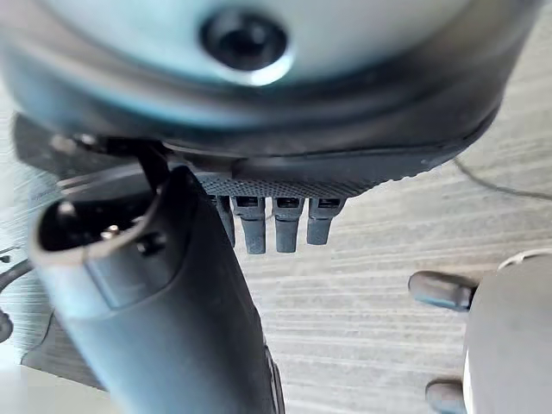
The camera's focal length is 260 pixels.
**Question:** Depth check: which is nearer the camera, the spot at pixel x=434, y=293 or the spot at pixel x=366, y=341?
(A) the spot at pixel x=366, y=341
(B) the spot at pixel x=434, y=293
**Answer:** B

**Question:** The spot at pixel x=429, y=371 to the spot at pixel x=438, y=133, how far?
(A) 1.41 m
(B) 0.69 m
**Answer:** B

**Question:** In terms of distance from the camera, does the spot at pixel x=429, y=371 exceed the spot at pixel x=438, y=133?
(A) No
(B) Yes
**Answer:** B

